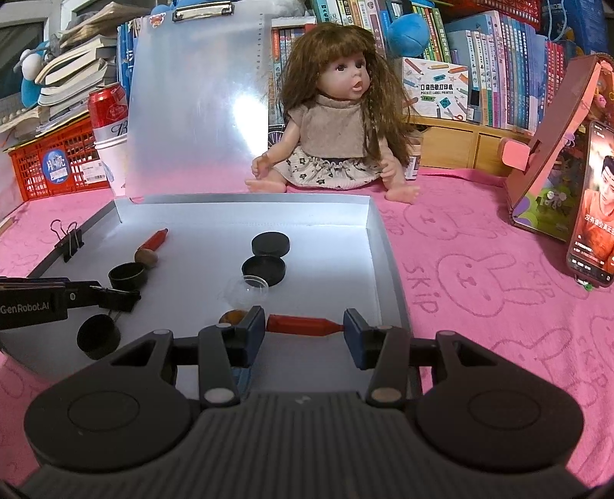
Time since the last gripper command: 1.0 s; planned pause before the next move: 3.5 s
1. Estimate depth: the doll at (338, 119). Answer in millimetres. Just the number.
339
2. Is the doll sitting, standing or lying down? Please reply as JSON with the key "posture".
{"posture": "sitting"}
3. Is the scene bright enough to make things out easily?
Yes, it is well lit and objects are easy to make out.
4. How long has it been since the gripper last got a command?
1.0 s
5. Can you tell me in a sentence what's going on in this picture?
A black gripper is around a small reddish-orange stick over a grey tray of small objects on pink quilted fabric, with a long-haired doll and shelves of books behind.
